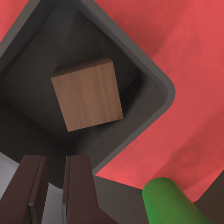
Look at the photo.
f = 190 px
| the cube at (x=87, y=92) observed depth | 0.177 m |
| depth to the cup at (x=169, y=204) | 0.262 m |
| the bin at (x=31, y=95) distance from viewpoint | 0.223 m |
| d(the spot at pixel (x=121, y=157), the cube at (x=87, y=92)) | 0.141 m |
